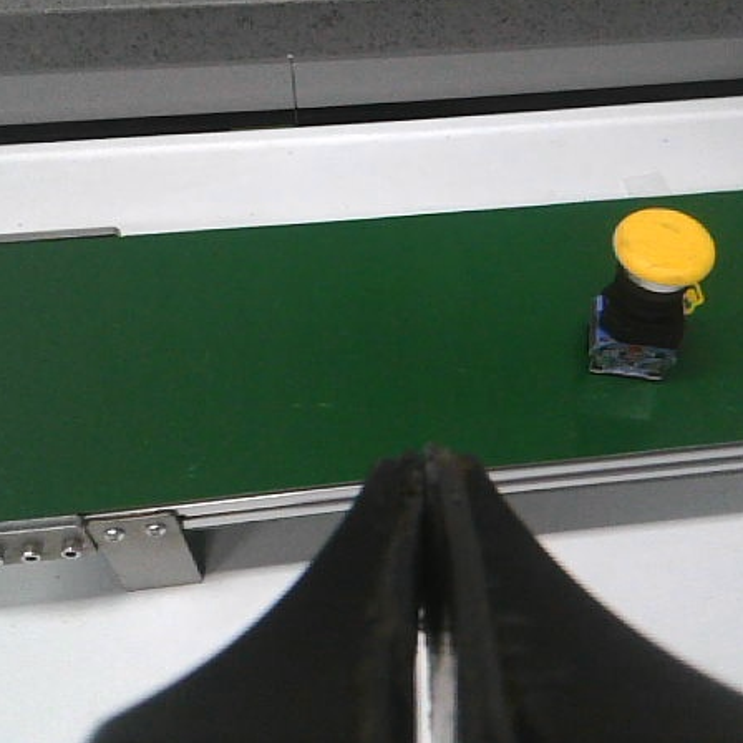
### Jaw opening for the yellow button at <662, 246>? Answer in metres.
0.037 m.

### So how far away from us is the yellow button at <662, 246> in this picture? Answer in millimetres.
311 mm.

